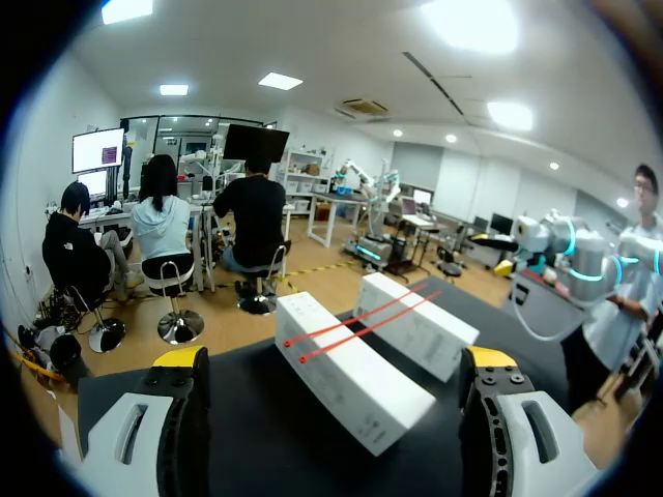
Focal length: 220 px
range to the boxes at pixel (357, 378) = 0.23 m
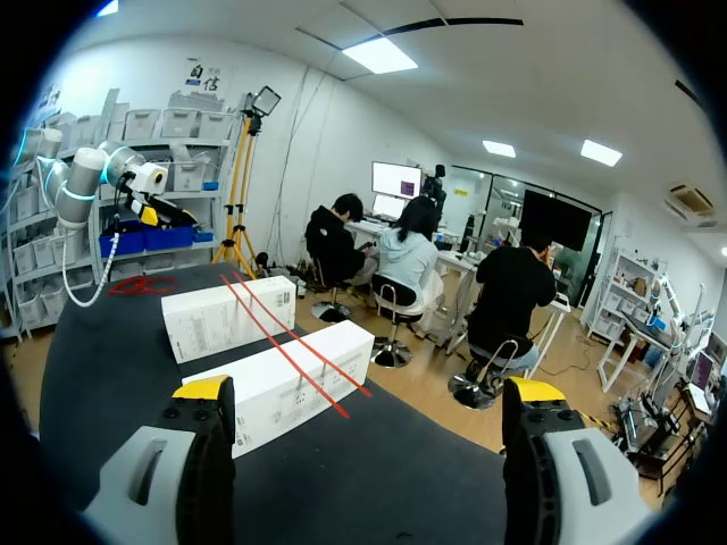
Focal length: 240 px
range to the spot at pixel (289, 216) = 2.71 m
